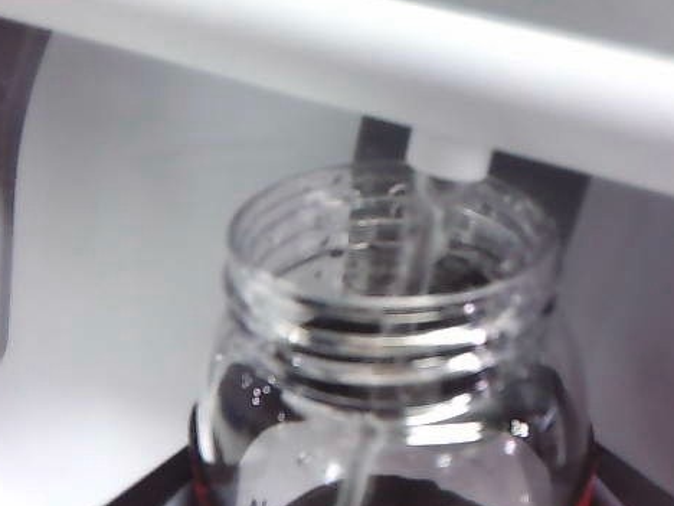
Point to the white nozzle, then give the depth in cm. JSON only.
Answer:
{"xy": [448, 154], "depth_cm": 8.3}

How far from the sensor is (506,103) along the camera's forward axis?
0.256 feet

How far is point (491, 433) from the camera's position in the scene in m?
0.082

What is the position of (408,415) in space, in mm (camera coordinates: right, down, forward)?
(9, 20, 81)

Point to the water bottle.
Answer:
(392, 402)

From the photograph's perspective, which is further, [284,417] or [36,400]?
[36,400]

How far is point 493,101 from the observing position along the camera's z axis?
0.078m

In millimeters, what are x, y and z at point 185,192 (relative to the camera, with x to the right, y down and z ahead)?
(-29, -12, 130)

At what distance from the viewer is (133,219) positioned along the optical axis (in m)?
0.140

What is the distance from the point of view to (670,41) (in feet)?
0.240

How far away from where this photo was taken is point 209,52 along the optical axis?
0.293 ft

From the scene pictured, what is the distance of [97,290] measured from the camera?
0.158 meters

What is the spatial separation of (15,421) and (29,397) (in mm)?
23

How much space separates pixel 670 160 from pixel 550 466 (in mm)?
40

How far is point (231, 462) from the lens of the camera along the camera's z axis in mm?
85

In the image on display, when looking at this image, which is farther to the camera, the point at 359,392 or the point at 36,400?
the point at 36,400

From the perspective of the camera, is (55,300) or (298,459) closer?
(298,459)

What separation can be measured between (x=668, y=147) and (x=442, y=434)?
43 millimetres

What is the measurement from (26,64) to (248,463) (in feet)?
0.288
